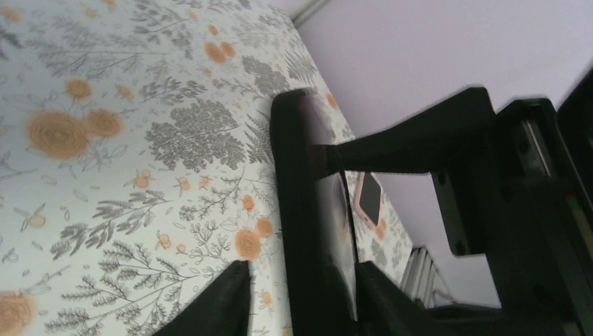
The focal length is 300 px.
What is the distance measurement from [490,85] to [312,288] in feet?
2.552

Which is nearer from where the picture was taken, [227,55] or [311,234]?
[311,234]

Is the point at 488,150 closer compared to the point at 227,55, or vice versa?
the point at 488,150

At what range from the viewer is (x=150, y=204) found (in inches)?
11.70

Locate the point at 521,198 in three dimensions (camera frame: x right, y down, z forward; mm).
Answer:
(89, 12, 119)

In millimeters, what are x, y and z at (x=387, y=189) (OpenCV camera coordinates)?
(248, 62, 842)

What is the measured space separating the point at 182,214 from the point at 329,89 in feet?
1.899

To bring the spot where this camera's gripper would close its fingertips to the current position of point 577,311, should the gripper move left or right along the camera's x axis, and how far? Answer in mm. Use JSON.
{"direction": "right", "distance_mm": 92}

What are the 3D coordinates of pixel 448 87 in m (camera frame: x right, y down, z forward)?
(0.361, -0.191, 0.720)

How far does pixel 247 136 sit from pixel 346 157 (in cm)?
33.1

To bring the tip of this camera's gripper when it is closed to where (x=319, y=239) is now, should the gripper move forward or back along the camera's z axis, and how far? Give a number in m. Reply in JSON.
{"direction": "back", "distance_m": 0.022}

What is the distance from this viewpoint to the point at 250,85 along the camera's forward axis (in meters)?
0.522

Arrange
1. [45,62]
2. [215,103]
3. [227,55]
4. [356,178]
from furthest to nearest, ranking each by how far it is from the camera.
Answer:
[356,178], [227,55], [215,103], [45,62]

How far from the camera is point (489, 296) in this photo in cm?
80.3

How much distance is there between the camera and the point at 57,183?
0.801ft

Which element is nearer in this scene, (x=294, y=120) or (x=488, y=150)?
(x=294, y=120)

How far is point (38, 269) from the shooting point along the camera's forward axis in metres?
0.214

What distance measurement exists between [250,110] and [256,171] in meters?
0.111

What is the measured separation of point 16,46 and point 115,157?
123 millimetres

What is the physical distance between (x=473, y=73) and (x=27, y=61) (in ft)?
2.559

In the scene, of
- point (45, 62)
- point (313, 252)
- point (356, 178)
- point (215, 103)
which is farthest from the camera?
point (356, 178)

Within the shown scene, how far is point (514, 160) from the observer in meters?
0.132

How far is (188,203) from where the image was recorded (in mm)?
330

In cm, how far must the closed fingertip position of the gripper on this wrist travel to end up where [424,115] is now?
9.0

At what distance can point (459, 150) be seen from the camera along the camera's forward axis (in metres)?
0.151

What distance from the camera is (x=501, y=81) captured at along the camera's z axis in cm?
66.8

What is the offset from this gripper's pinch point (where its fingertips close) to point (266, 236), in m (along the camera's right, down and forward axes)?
(-0.044, 0.056, 0.304)
